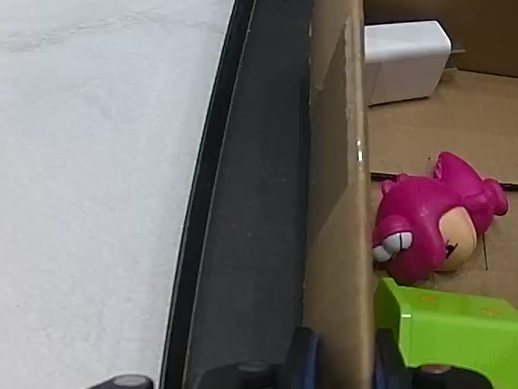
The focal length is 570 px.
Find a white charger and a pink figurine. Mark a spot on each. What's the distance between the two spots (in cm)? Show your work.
White charger: at (405, 56), depth ~ 23.9 cm
Pink figurine: at (431, 218), depth ~ 20.6 cm
Offset in the image plane ~ 6.9 cm
Depth offset = 23.9 - 20.6 = 3.3 cm
Straight-line distance = sqrt(offset in the image plane**2 + depth offset**2) = sqrt(6.9**2 + 3.3**2) = 7.6 cm
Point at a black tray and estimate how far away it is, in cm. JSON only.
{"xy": [236, 308], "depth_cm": 22.0}
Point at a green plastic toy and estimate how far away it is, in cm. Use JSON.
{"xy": [487, 336], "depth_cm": 17.3}
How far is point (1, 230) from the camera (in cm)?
21.7
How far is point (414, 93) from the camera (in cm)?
26.2
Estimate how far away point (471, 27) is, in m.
0.259
